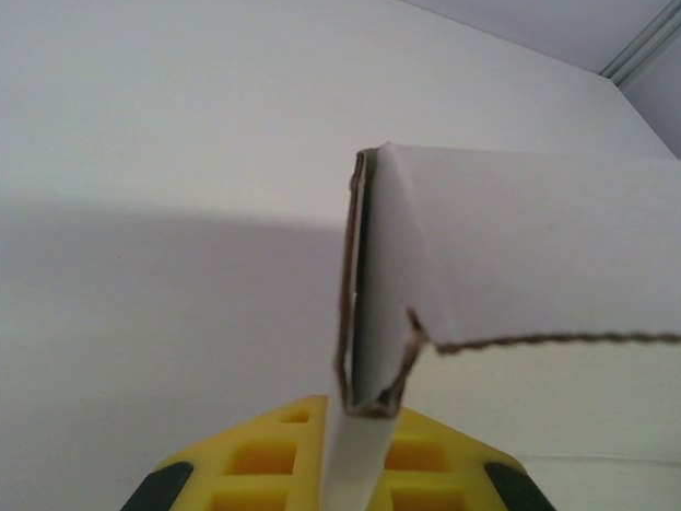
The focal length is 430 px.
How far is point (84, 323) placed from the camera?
169 millimetres

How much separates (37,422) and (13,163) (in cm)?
12.0

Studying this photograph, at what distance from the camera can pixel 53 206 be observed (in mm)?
190

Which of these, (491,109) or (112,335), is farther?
(491,109)

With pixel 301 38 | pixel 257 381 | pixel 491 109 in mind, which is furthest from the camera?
pixel 491 109

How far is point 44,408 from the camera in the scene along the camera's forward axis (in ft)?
0.487

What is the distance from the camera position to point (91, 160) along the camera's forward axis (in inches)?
8.31

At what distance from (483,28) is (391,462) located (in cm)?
63.5

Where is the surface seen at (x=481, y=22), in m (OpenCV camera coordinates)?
(0.189, -0.311, 0.571)

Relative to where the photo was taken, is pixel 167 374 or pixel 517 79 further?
pixel 517 79

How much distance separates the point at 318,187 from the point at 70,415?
0.173 meters

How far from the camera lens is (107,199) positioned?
0.666ft

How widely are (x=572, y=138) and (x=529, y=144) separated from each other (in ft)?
0.296

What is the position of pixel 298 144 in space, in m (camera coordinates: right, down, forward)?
(-0.027, -0.072, 0.281)

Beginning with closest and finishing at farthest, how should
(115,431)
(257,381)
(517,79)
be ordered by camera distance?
(115,431) → (257,381) → (517,79)

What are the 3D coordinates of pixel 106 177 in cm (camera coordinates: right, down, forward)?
(-11.5, -3.8, 20.9)

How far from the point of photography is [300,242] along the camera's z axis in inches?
9.30

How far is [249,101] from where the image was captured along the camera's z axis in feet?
0.935

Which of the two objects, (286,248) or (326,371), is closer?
(326,371)

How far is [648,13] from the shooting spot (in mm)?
606

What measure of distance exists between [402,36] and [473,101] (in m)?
0.099

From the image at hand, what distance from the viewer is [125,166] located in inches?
8.55

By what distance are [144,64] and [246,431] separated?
0.865 ft
